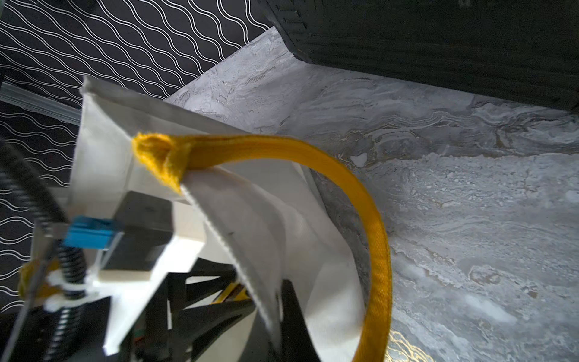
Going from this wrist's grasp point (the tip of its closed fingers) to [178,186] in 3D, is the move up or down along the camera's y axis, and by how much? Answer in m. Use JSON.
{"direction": "up", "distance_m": 0.047}

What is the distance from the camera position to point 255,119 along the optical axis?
1.291 feet

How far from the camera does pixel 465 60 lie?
7.01 inches

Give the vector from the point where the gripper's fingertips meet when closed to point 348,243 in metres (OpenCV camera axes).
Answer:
(0.085, 0.027, 0.162)

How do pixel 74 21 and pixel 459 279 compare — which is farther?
pixel 74 21

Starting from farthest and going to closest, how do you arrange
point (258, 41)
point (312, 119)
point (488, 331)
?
point (258, 41) → point (312, 119) → point (488, 331)

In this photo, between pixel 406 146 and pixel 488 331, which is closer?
pixel 488 331

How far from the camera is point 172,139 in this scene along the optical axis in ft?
0.27

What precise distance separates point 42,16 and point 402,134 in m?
0.74

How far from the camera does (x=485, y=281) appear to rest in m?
0.19

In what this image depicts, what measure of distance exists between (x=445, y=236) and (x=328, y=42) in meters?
0.25

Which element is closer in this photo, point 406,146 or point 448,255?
point 448,255

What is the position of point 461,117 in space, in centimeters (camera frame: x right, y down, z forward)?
(19.8, -6.1, 22.2)

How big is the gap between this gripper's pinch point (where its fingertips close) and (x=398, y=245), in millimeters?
190

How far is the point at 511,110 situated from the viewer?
0.20m

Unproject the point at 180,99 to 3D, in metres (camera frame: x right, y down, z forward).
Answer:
(-0.278, -0.201, 0.562)

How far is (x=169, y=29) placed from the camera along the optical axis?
1.521ft

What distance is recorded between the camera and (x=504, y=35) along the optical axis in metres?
0.15

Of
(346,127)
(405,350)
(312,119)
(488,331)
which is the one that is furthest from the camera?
(312,119)

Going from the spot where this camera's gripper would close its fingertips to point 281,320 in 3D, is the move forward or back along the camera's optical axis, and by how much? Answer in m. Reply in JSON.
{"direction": "back", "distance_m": 0.025}

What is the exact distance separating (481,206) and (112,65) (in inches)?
31.26

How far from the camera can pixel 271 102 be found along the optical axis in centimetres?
38.1

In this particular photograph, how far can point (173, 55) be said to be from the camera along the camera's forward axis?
520 millimetres

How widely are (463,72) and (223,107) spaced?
402mm

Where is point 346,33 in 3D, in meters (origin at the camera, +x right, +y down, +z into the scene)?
(0.073, -0.149, 0.223)

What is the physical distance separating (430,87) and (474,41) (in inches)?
3.49
